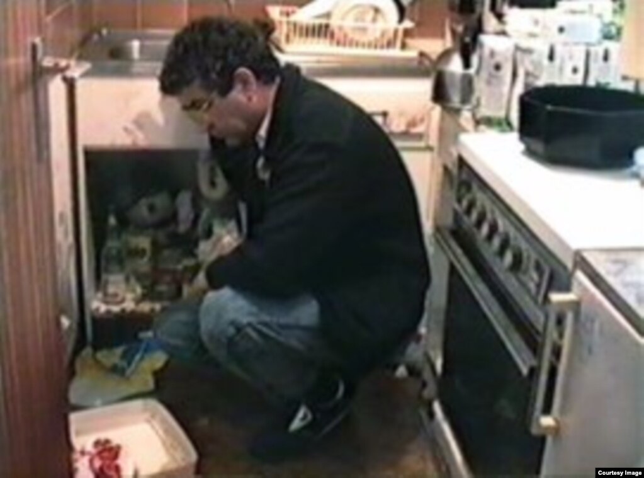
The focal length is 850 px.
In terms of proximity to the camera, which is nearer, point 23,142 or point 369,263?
point 23,142

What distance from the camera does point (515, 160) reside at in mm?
1574

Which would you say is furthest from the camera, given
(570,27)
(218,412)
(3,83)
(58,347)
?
(218,412)

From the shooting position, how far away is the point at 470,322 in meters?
1.67

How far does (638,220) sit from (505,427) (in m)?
0.43

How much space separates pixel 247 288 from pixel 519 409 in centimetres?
72

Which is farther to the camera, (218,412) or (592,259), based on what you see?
(218,412)

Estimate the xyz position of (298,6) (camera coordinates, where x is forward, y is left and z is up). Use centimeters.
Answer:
(255, 7, 69)

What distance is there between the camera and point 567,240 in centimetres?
123

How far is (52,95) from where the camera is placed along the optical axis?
1896 millimetres

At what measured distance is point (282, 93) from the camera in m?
1.83

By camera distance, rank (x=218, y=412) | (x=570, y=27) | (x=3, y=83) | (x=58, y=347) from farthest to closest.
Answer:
(x=218, y=412), (x=570, y=27), (x=58, y=347), (x=3, y=83)

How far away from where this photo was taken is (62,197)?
6.85 ft

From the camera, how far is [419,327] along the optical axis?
212 cm

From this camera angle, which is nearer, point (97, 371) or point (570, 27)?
point (570, 27)

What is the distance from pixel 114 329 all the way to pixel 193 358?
40 cm

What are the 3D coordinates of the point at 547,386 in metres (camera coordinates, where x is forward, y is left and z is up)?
(1.28, -0.34, -0.22)

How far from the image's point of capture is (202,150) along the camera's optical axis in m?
2.33

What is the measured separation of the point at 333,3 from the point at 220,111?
2.25 ft

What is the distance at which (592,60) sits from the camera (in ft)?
5.92

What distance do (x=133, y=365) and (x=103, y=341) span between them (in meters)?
0.14

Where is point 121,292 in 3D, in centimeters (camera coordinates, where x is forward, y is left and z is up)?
(242, 57, -15)

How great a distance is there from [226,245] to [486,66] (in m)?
0.84
